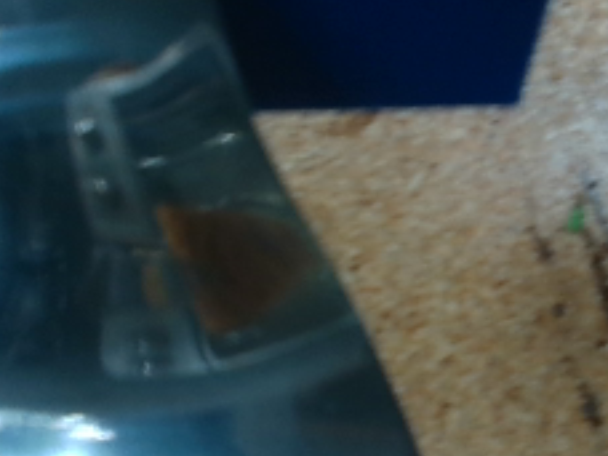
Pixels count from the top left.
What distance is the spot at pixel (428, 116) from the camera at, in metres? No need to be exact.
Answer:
~0.13 m.
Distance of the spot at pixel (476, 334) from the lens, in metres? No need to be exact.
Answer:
~0.12 m.
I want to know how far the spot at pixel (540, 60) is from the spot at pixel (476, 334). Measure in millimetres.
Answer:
~44 mm.
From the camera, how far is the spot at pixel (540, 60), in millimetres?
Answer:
~129 mm.
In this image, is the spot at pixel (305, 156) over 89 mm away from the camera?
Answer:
Yes.
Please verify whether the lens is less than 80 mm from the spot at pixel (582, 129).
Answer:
No.
